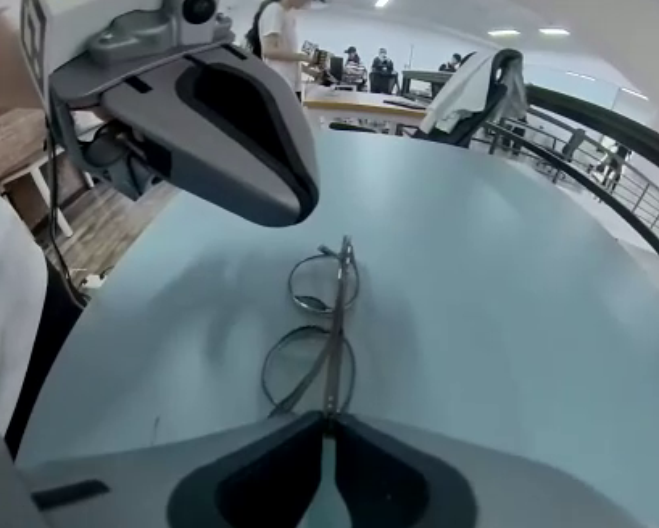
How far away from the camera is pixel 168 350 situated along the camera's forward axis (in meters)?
0.145

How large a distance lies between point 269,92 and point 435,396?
0.207 metres

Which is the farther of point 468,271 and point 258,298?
point 468,271

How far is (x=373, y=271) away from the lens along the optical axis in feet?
0.690

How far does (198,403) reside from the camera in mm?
120

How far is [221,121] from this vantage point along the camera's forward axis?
101 millimetres

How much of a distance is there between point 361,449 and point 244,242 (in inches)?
8.17

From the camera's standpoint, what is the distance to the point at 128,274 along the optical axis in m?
0.197

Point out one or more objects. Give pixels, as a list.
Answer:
- glasses (335, 316)

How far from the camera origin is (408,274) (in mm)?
210

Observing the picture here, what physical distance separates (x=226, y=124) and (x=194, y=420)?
0.157 metres

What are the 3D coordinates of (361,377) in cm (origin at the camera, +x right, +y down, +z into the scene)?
(2.0, 7.0, 13.9)

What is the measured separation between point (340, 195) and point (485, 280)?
0.661ft

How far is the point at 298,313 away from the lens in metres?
0.173

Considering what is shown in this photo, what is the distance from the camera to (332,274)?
0.204 metres

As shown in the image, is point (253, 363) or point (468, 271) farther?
point (468, 271)

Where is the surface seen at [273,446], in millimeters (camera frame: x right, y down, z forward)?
(-20, 63, 69)
